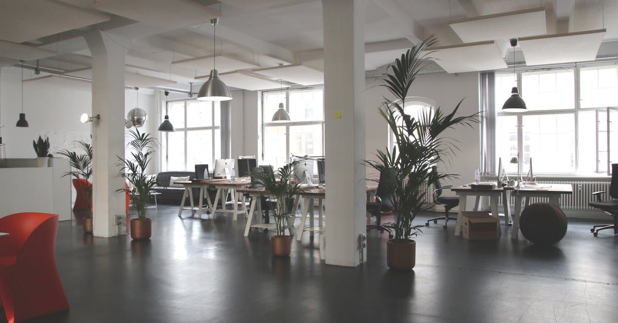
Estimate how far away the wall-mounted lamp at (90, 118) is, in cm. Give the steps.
Edges: (80, 118), (100, 118)
Physical span ~ 32.0 cm
Span in pixels = 100 - 80 = 20 px
Focal length ~ 460 px
Depth = focal length * physical span / span in pixels = 460 * 32.0 / 20 = 736.0 cm
